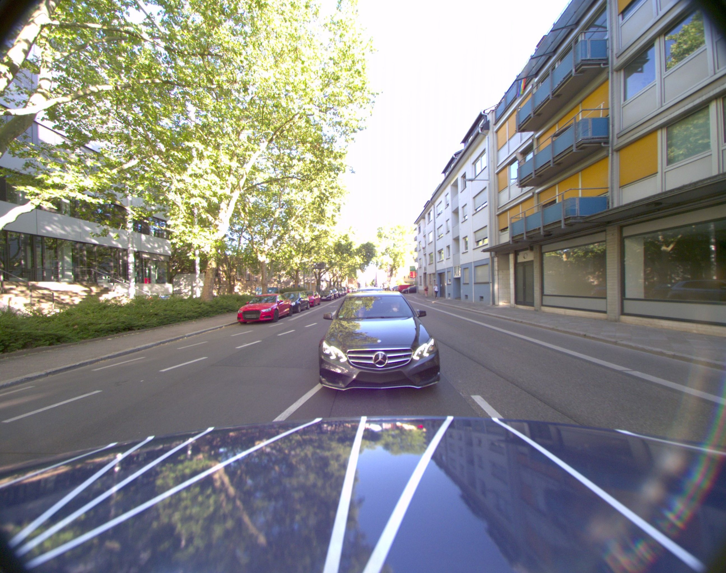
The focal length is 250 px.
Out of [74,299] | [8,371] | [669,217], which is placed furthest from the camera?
[74,299]

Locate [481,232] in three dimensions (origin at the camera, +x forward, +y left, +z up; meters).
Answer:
(19.49, -8.94, 4.31)

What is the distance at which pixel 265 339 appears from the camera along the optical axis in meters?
8.94

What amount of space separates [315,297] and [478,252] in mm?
14049

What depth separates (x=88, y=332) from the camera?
8.13 meters

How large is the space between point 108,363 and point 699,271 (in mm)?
24236

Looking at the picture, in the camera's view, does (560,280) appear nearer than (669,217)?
No

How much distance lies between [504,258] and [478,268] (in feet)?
11.6

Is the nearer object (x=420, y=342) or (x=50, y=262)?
(x=420, y=342)

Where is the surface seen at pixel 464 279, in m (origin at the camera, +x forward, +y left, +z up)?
(23.13, -9.10, 0.88)

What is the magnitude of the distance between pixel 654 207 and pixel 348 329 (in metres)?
8.91

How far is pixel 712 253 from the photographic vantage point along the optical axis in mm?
12670

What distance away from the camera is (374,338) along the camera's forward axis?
12.9ft

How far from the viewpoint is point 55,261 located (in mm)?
18605

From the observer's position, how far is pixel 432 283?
3546 cm

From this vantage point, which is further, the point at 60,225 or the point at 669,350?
the point at 60,225

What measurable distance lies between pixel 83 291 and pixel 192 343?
487 inches

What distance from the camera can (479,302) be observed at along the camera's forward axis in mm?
19922

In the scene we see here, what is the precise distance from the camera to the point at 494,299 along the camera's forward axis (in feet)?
57.4

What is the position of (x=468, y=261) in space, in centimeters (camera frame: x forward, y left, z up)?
(2194, -894, 240)

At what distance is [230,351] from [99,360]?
120 inches

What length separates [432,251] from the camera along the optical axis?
112ft

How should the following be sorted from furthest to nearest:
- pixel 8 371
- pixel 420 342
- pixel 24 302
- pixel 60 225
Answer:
pixel 60 225 > pixel 24 302 > pixel 8 371 > pixel 420 342
